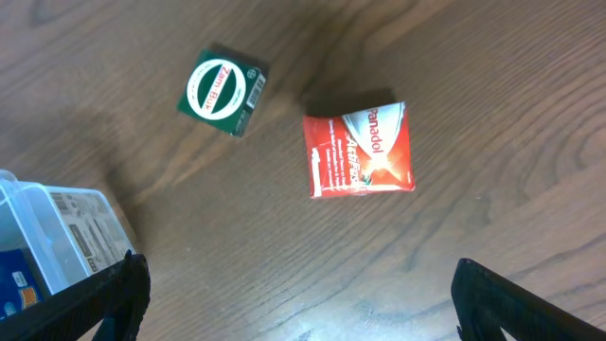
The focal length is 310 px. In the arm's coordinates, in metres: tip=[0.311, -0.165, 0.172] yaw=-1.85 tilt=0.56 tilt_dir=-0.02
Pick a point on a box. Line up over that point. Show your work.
Box: at (223, 89)
Spot straight below the gripper: (333, 231)
Offset right in the picture ≈ -0.096 m
Offset up in the picture ≈ 0.125 m
Picture right, in the arm's axes = (cos(yaw), sin(yaw)) = (cos(-1.85), sin(-1.85)) = (-0.276, -0.961)
Picture up, in the arm's axes = (-sin(yaw), cos(yaw)) = (0.961, -0.276)
Move = offset right × picture right + offset up × picture up = -0.096 × (-0.276, -0.961) + 0.125 × (0.961, -0.276) = (0.147, 0.058) m
Goal = tip + move = (0.311, -0.165) + (0.147, 0.058) = (0.458, -0.107) m
Length of the move = √(0.147² + 0.058²) = 0.158 m
Lined up already (within 0.02 m)? 0.158 ≥ 0.02, so no
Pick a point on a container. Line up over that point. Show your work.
Container: at (60, 224)
Spot straight below the gripper: (333, 231)
Offset right in the picture ≈ -0.210 m
Offset up in the picture ≈ 0.006 m
Picture right, in the arm's axes = (cos(yaw), sin(yaw)) = (cos(-1.85), sin(-1.85)) = (-0.276, -0.961)
Picture up, in the arm's axes = (-sin(yaw), cos(yaw)) = (0.961, -0.276)
Move = offset right × picture right + offset up × picture up = -0.210 × (-0.276, -0.961) + 0.006 × (0.961, -0.276) = (0.064, 0.200) m
Goal = tip + move = (0.311, -0.165) + (0.064, 0.200) = (0.375, 0.035) m
Length of the move = √(0.064² + 0.200²) = 0.210 m
Lined up already (within 0.02 m)? 0.210 ≥ 0.02, so no
